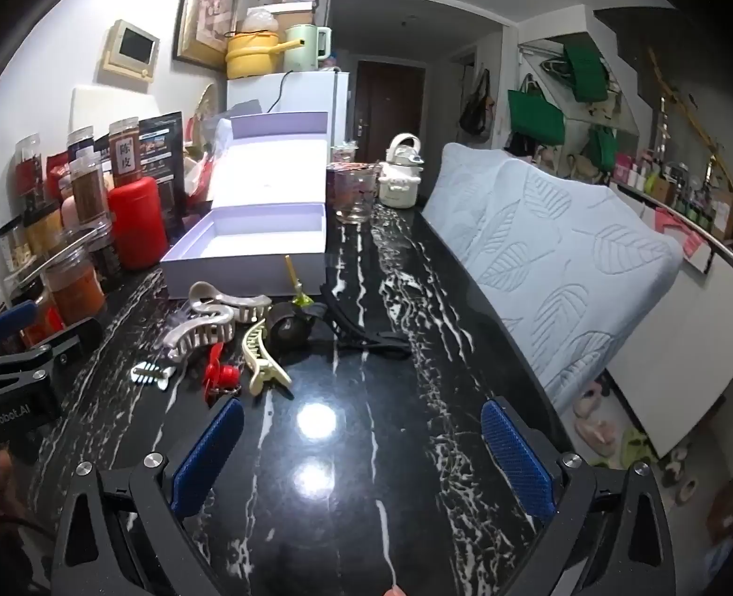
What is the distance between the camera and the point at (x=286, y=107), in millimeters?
The point at (x=286, y=107) sits about 951 mm away.
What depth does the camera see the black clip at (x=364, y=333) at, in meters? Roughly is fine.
It's about 0.29 m away.
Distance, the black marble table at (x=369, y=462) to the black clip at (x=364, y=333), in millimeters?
They're about 131 mm apart.
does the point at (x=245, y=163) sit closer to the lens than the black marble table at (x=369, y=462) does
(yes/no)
No.
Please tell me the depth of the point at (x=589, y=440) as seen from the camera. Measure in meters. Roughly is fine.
0.80 m or so.
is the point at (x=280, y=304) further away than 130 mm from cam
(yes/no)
Yes.
